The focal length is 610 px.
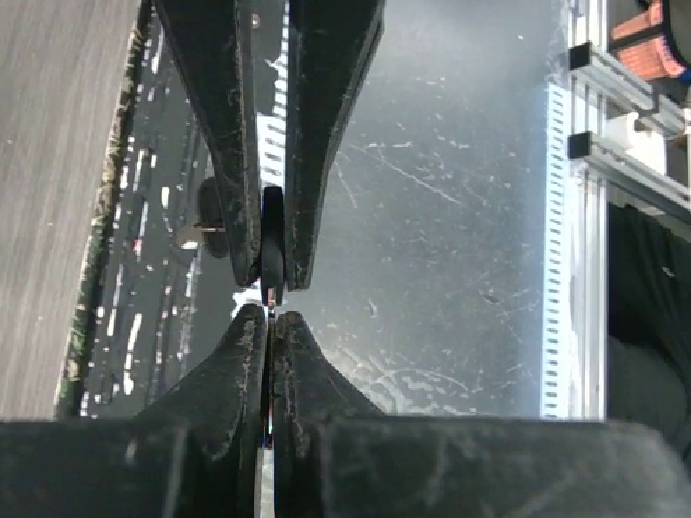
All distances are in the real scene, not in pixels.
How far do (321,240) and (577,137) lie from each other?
39.6 cm

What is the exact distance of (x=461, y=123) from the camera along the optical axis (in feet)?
1.974

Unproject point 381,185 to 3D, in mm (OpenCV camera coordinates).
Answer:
(29, -63, 520)

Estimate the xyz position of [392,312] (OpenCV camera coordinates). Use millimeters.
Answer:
(38, 44, 513)

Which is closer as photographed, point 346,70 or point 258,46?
point 346,70

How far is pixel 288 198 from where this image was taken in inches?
5.18

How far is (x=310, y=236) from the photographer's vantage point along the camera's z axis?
137 millimetres

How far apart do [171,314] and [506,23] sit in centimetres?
49.9

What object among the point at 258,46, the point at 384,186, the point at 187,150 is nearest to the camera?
the point at 187,150

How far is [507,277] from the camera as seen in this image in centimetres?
62.2

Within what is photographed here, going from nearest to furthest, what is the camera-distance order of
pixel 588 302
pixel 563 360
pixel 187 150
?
pixel 187 150 → pixel 563 360 → pixel 588 302

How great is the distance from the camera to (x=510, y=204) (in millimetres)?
640

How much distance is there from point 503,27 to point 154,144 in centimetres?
44.1

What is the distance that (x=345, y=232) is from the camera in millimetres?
488

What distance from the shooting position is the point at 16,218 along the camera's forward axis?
0.328 meters

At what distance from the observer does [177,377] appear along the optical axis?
383mm

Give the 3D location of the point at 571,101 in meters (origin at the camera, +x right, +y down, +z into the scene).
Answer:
(0.263, -0.186, 0.740)

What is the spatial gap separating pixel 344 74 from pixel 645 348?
0.918 m

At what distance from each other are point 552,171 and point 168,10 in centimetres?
65.0

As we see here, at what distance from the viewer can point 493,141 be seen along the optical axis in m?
0.632

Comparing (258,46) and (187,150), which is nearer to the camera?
(187,150)

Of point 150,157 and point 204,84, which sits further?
point 150,157

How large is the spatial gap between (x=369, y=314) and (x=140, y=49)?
0.265 meters
